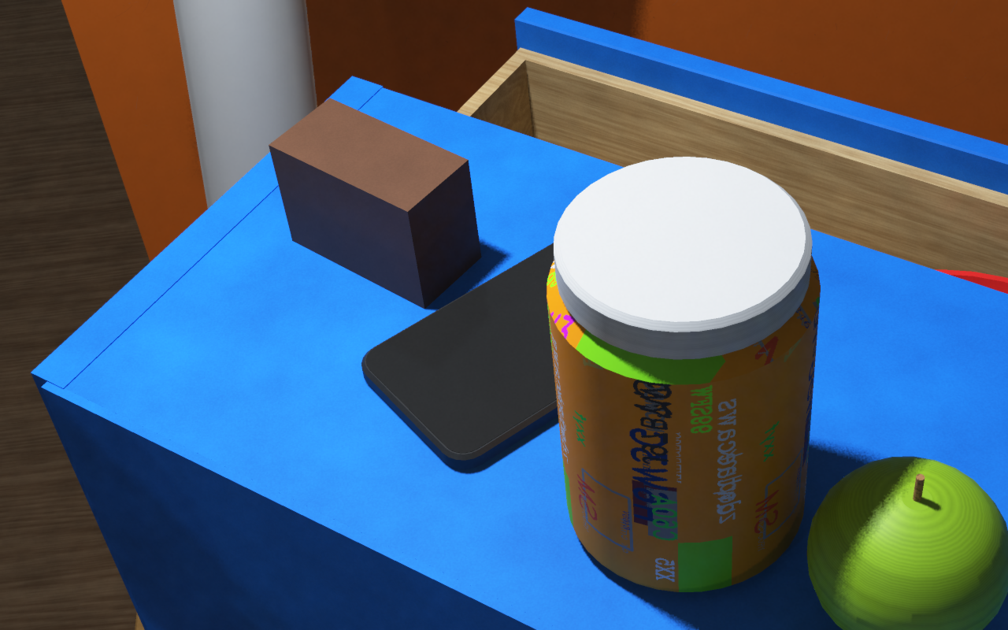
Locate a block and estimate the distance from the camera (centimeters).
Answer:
[378, 201], 60.1 centimeters

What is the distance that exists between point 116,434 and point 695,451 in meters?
0.250

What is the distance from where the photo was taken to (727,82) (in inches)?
29.52

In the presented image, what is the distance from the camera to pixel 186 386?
2.003 ft

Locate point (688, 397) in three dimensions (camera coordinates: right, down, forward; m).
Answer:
(0.053, 0.023, 0.448)

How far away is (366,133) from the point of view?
2.061 feet

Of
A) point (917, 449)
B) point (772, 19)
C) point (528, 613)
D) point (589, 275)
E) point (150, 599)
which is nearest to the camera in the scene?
point (589, 275)

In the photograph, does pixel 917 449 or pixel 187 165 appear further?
pixel 187 165

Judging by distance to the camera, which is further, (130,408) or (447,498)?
(130,408)

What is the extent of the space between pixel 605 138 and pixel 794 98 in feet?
0.370

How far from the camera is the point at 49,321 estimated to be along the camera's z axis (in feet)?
8.269

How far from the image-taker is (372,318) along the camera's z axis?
0.628 metres

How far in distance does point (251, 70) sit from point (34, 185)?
6.321 feet

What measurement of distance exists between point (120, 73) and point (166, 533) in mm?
791

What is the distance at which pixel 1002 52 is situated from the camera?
140.6 centimetres

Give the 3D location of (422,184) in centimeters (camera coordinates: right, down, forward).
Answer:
(-3.1, -5.0, 60.3)

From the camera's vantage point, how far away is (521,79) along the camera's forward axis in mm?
809

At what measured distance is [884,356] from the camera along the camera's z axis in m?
0.589
